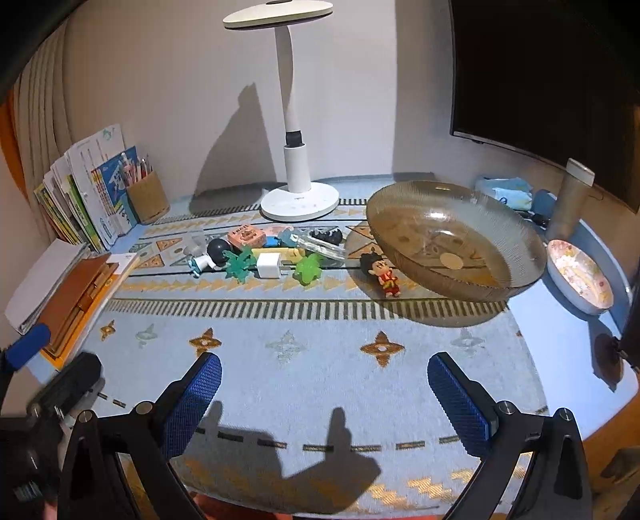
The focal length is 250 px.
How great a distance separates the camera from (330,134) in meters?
0.47

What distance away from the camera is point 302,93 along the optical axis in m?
0.40

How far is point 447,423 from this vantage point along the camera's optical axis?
0.587ft

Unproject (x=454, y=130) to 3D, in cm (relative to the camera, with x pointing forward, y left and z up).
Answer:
(34.2, -24.3, 28.3)

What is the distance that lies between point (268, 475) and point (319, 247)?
27.1 centimetres

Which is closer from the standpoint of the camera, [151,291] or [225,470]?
[225,470]

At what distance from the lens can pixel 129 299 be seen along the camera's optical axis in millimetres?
318

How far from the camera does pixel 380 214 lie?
34.8 centimetres

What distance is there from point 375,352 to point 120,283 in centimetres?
44.8

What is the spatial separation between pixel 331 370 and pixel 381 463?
0.10 meters

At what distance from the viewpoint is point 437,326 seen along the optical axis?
0.847 feet

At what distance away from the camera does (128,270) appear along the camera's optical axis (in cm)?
36.8

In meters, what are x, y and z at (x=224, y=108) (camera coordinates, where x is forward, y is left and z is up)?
(0.419, 0.220, 0.393)

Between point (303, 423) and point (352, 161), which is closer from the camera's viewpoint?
point (303, 423)

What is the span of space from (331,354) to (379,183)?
1.422 feet

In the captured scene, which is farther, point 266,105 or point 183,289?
point 266,105

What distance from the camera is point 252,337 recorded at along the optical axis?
26.5 cm
